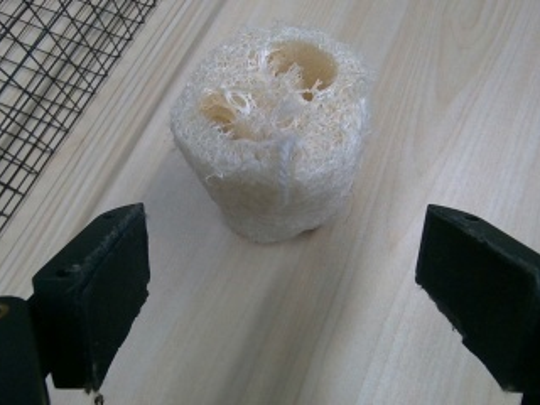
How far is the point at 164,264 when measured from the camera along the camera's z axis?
17.3 cm

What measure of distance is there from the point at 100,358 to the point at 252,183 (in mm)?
55

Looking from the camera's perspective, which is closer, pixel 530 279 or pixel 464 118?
pixel 530 279

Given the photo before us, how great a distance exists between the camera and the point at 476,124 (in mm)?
194

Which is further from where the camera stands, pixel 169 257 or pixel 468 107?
pixel 468 107

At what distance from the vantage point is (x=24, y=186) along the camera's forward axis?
18.5 cm

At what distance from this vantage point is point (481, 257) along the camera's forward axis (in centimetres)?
7.8

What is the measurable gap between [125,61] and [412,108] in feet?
0.532

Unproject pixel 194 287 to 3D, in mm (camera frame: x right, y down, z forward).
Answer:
(-35, 40, 169)

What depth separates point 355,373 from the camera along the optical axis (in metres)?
0.159

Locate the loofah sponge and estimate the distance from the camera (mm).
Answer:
(274, 134), 103 mm

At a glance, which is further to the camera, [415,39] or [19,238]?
[415,39]

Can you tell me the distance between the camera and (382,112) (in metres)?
0.197

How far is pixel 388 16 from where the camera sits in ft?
0.706

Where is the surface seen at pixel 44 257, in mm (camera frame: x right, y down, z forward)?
(-111, 27, 173)

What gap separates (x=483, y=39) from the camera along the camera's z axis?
209 mm

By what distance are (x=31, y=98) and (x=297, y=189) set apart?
18.3 centimetres

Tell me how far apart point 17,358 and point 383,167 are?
170mm
